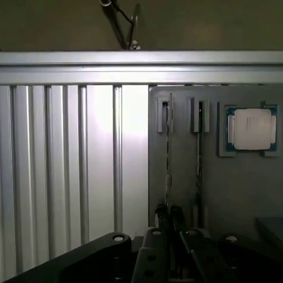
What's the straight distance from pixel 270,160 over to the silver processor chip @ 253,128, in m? Around 0.045m.
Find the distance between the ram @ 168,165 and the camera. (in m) 0.251m, roughly.
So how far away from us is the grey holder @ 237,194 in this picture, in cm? I'd say 24.9cm.
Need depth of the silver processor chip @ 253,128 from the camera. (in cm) I'd estimate 23.2cm.
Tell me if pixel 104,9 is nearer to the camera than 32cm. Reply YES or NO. NO
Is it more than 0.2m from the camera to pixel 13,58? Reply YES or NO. YES
